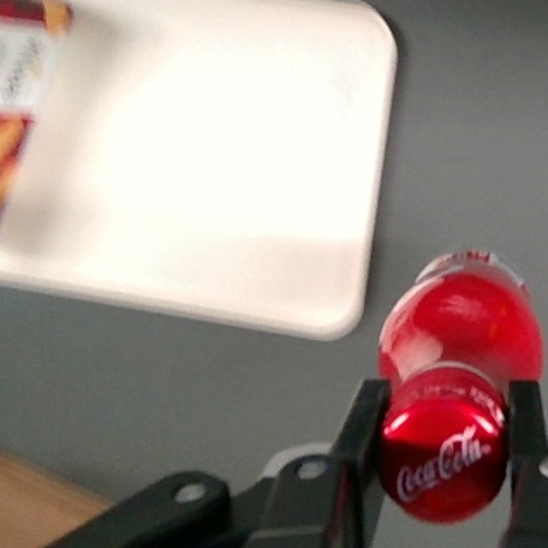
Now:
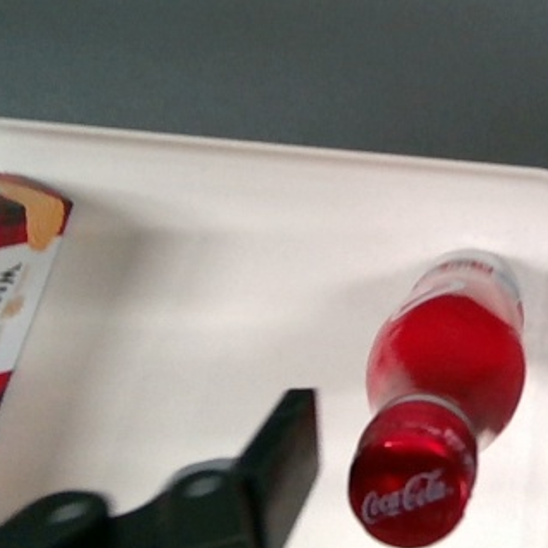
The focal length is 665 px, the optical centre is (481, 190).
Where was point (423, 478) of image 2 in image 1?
moved
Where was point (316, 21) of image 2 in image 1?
out of view
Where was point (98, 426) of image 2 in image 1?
[89, 154]
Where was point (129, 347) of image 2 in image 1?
[108, 105]
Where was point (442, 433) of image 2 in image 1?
moved
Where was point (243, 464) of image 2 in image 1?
on the gripper
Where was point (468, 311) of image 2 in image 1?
moved
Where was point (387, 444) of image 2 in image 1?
moved
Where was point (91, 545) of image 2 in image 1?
on the gripper
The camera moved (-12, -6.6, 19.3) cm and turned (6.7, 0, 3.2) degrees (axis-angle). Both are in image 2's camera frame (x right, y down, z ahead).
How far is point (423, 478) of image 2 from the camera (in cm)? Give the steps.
Same point in image 1: it moved, so can't triangulate
Estimated depth ≈ 14.2 cm
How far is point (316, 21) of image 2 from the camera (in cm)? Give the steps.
Same point in image 1: out of view, so can't triangulate
Estimated depth ≈ 31.9 cm
